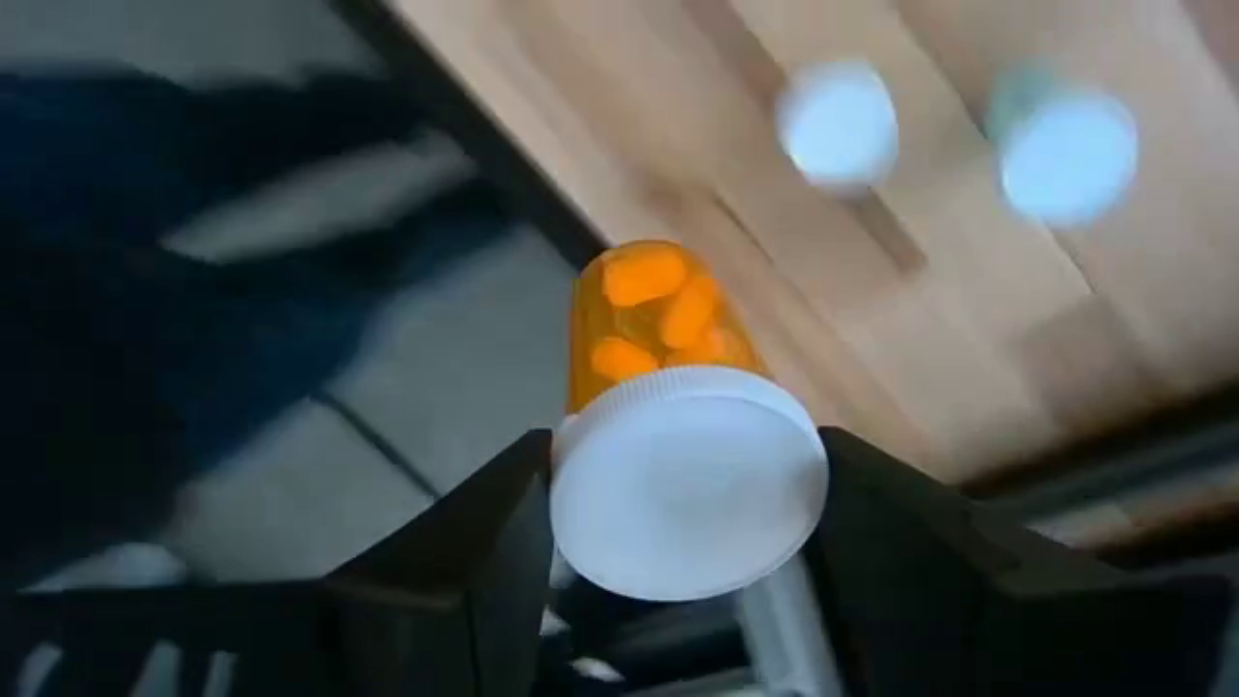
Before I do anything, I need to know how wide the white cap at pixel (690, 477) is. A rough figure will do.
4 centimeters

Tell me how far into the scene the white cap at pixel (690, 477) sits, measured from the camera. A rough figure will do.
9 centimeters

